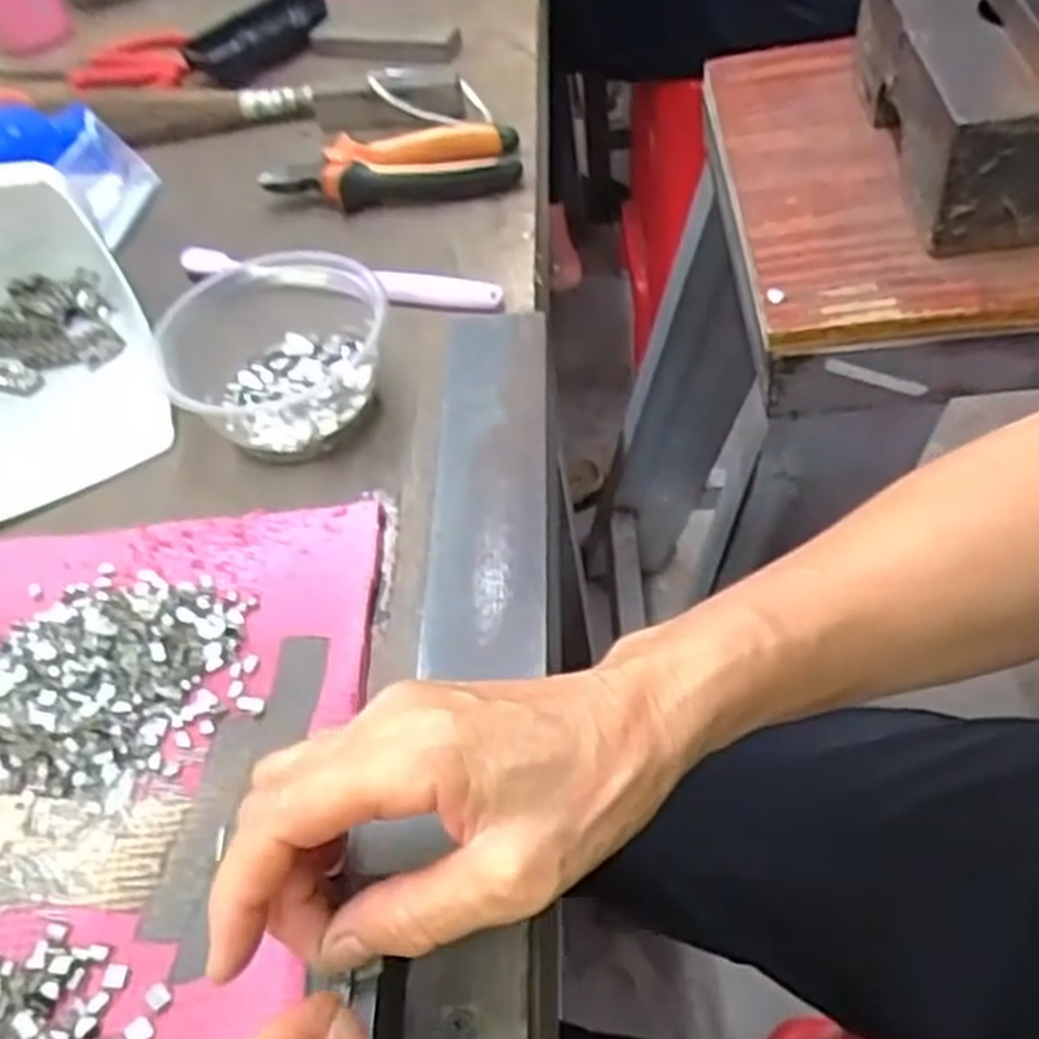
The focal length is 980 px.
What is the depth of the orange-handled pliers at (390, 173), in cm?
57.5
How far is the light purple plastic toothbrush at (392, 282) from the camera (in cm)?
51.8
